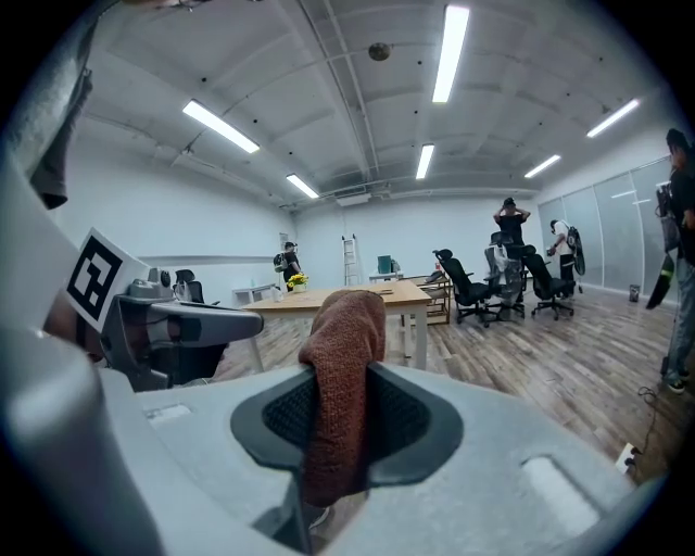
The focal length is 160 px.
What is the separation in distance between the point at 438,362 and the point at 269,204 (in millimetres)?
5092

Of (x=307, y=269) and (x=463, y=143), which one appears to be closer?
(x=463, y=143)

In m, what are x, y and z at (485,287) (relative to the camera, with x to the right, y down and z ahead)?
(1.856, 0.107, 1.852)

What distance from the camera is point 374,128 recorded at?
2523 millimetres

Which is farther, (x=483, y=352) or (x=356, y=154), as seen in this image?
(x=356, y=154)

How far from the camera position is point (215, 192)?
2529mm

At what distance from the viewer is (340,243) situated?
4988 millimetres

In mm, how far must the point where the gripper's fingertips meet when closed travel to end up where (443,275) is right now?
2306

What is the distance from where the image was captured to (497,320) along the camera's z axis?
1759 millimetres

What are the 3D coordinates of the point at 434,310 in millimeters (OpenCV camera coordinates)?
(1285, 462, 2284)

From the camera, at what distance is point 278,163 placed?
2.767m

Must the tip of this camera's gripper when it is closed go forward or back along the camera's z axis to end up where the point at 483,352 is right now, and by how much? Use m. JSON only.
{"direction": "forward", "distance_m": 1.120}

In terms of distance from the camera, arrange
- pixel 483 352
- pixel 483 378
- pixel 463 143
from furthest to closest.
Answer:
pixel 463 143 → pixel 483 352 → pixel 483 378

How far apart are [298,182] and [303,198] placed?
1369 millimetres

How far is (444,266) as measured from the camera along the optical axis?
202.4cm

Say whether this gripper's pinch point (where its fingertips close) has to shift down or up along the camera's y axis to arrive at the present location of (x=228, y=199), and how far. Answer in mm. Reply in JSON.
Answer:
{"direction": "up", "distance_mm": 1788}

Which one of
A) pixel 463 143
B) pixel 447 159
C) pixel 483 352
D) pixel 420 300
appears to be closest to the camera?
pixel 420 300

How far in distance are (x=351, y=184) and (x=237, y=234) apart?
3388 millimetres

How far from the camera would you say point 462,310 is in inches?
88.57

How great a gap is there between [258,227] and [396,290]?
4.063m

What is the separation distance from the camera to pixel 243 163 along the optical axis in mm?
2574

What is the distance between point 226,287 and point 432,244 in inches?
203.52

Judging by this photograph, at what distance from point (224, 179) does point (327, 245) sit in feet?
10.847

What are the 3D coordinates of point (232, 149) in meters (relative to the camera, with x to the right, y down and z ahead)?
(-2.104, -2.351, 2.112)

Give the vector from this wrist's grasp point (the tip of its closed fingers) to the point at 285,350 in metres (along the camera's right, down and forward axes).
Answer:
(-0.799, 0.834, 1.773)

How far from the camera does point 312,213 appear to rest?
517.9 centimetres

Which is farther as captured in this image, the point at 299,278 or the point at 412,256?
the point at 412,256
